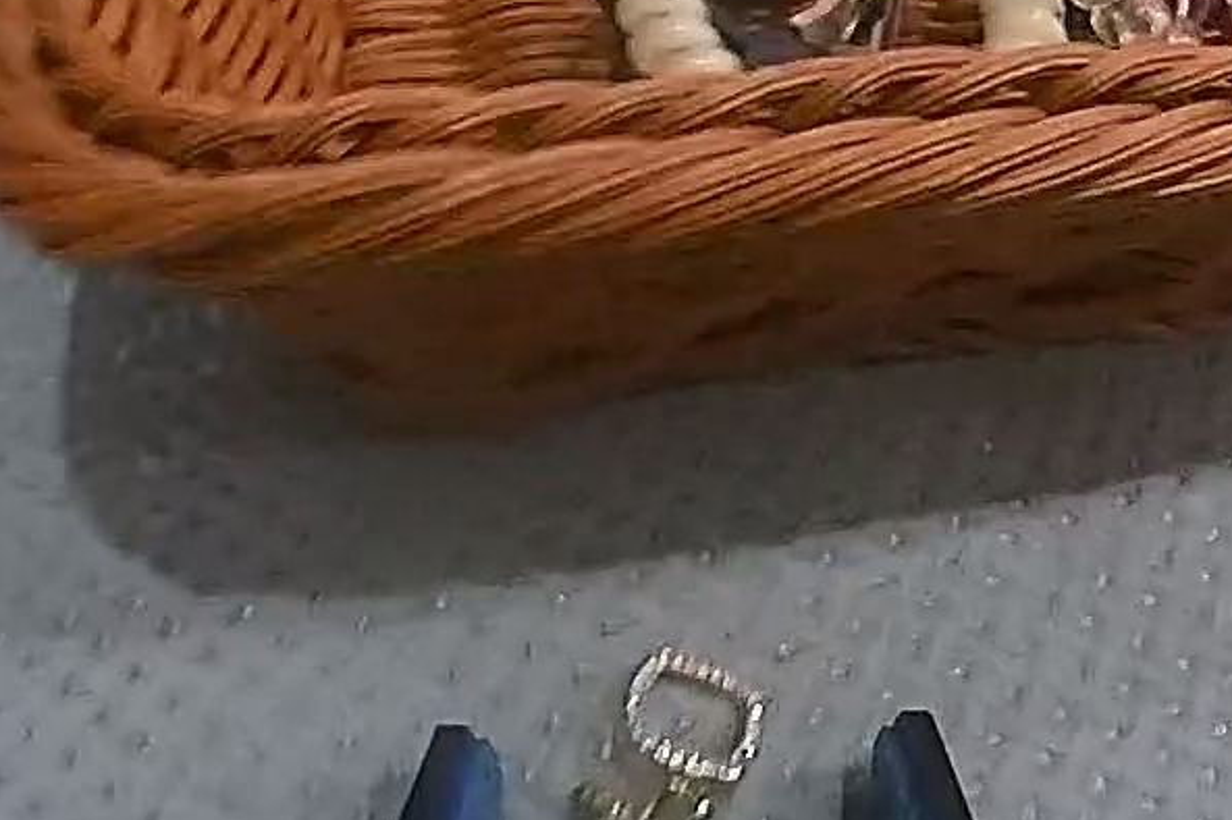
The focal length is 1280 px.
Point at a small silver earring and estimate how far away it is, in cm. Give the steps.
Position in the image: (684, 735)
Opposite edges: (609, 727), (730, 790)
Apparent size = sqrt((730 - 609)^2 + (790 - 727)^2) = 136 px
Real size: about 1.4 cm
Distance from the camera = focal length * real size / apparent size = 1280 * 1.4 / 136 = 13.2 cm
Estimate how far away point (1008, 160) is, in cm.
9.9
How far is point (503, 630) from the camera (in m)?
0.138
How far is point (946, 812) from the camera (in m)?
0.101
